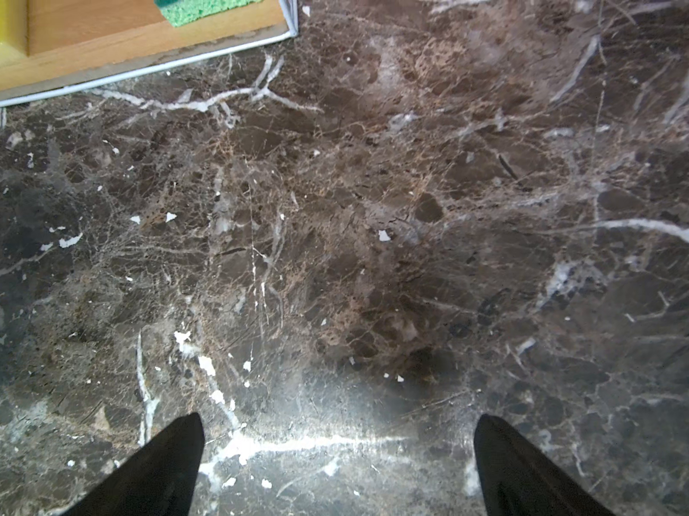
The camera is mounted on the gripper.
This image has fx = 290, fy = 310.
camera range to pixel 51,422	197 mm
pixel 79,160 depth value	220 mm
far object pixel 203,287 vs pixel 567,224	pixel 203,287
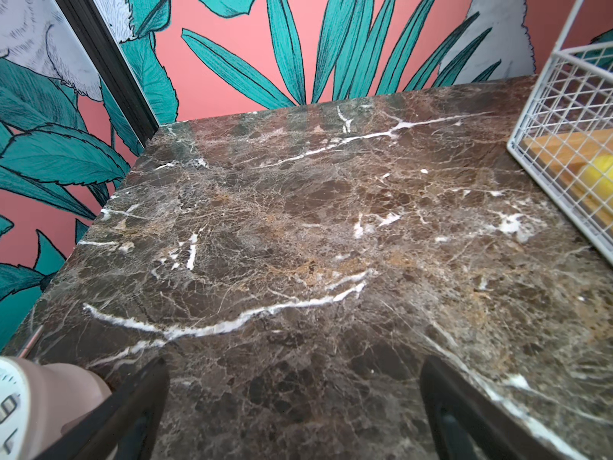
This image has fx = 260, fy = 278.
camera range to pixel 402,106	345 mm
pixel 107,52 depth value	345 mm
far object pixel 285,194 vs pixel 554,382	pixel 285,194
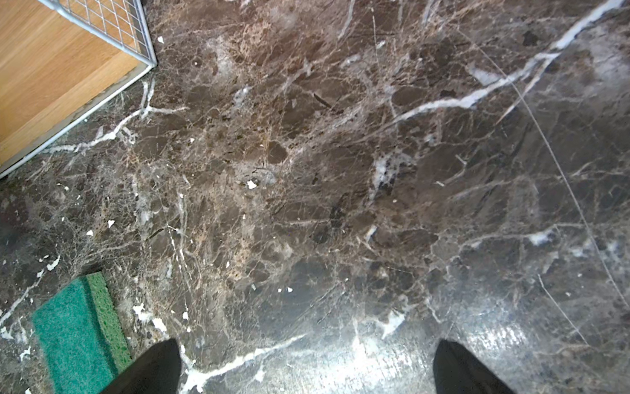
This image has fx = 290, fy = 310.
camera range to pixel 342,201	204 mm
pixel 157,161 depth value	251 mm
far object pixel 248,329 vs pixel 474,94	pixel 248,329
